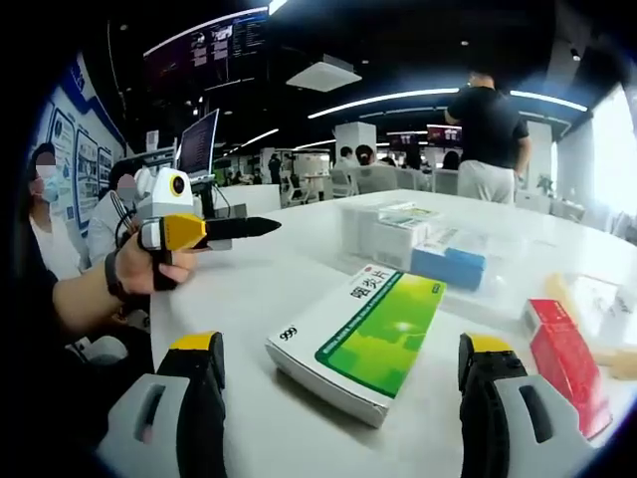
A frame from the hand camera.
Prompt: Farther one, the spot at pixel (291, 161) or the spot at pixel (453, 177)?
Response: The spot at pixel (291, 161).

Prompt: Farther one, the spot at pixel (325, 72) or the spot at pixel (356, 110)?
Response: The spot at pixel (356, 110).

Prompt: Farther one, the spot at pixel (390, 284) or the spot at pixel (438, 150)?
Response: The spot at pixel (438, 150).

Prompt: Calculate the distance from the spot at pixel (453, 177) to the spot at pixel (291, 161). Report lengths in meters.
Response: Approx. 3.78 meters.

